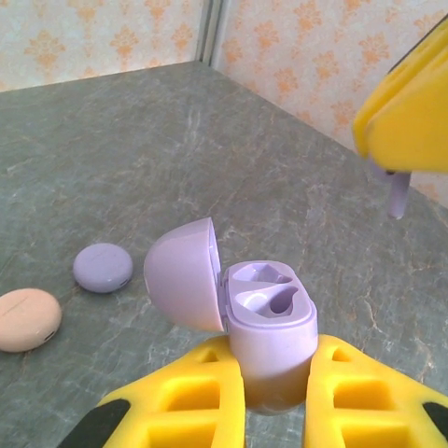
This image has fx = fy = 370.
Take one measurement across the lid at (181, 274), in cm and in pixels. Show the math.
Physical size ≈ 2.3 cm
Edges: (179, 227), (185, 324)
Apparent size = sqrt((185 - 179)^2 + (324 - 227)^2) = 97 px
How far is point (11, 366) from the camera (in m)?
0.26
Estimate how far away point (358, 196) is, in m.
0.57
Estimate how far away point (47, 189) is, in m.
0.39
